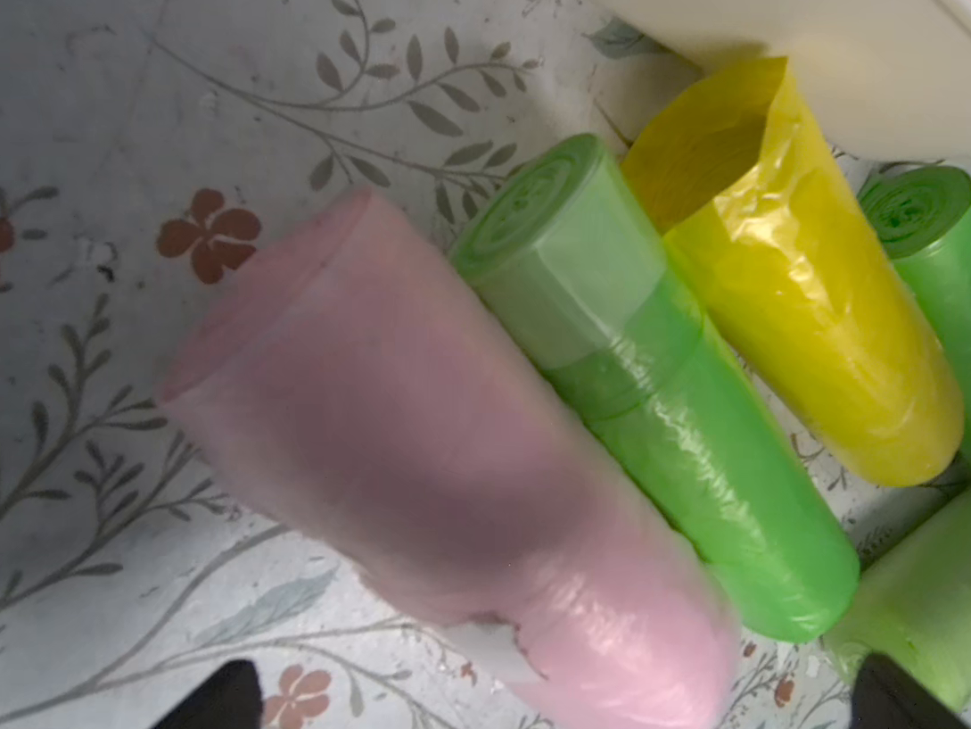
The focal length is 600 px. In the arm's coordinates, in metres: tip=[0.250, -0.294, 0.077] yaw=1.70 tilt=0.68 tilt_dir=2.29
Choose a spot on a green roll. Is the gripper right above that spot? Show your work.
Green roll: pixel (660, 408)
Spot straight below the gripper: (504, 640)
Error right in the picture ≈ 0.042 m
Error up in the picture ≈ 0.035 m
Picture right, in the arm's axes = (cos(yaw), sin(yaw)) = (cos(1.70), sin(1.70)) = (-0.129, 0.992)
Picture up, in the arm's axes = (-sin(yaw), cos(yaw)) = (-0.992, -0.129)
Move = error right × picture right + error up × picture up = 0.042 × (-0.129, 0.992) + 0.035 × (-0.992, -0.129) = (-0.040, 0.037) m
New position = tip + move = (0.250, -0.294) + (-0.040, 0.037) = (0.210, -0.257) m
Length of the move = √((-0.040)² + 0.037²) = 0.054 m
Lined up (within 0.02 m)? 0.054 ≥ 0.02, so no
